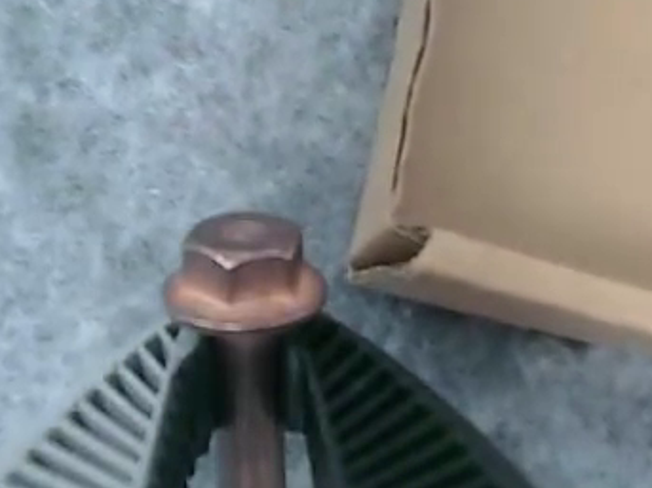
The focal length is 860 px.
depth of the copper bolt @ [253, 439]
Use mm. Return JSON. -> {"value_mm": 124}
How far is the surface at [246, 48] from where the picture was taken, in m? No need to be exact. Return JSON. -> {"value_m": 0.18}
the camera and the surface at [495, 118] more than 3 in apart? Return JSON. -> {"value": true}
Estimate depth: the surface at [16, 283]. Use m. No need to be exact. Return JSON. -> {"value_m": 0.17}
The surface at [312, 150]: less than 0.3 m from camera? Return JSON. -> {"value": true}
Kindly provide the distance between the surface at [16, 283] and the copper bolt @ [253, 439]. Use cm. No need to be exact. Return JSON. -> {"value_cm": 7}
